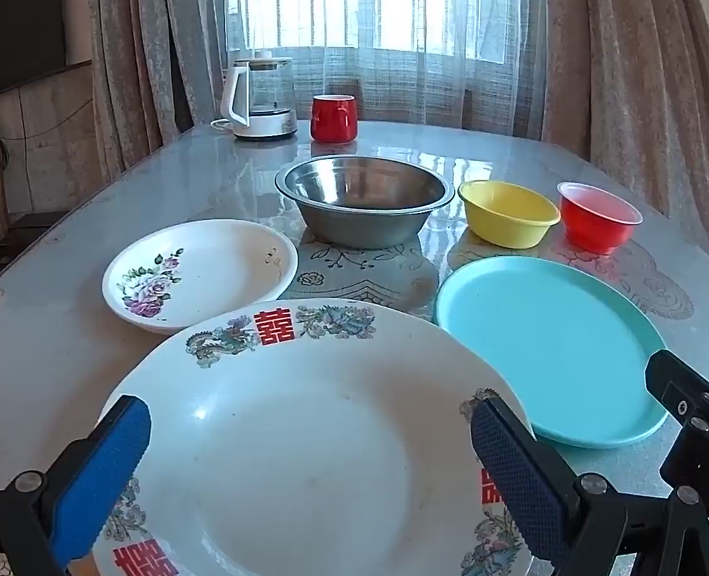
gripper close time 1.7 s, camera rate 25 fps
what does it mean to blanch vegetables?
boil briefly, then chill in ice water
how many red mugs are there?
There is one red mug.
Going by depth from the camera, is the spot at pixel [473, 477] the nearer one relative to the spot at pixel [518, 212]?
yes
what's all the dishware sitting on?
a glossy, light-coloured table
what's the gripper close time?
1.7 s
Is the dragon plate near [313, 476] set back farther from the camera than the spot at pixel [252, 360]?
no
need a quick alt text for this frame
Plates, bowls, a red mug and a glass kettle on a shiny table near a curtained window.
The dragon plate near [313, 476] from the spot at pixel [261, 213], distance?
0.323 m
